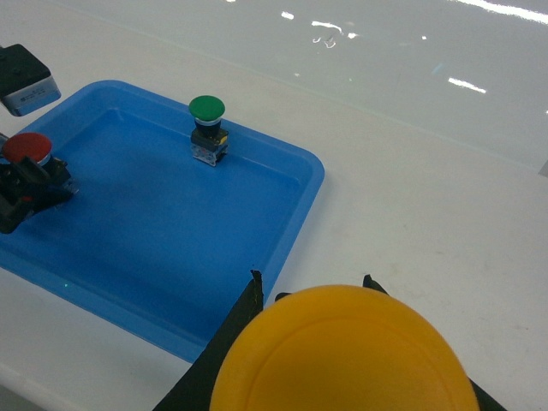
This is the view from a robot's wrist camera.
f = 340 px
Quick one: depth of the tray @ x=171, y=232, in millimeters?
353 millimeters.
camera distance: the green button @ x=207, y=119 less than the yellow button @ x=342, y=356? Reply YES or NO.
NO.
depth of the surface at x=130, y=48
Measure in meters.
0.559 meters.
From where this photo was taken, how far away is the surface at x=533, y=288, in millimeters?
370 millimeters.
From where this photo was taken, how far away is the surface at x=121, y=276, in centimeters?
31.7 centimeters.
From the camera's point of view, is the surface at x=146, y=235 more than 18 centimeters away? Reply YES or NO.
YES.
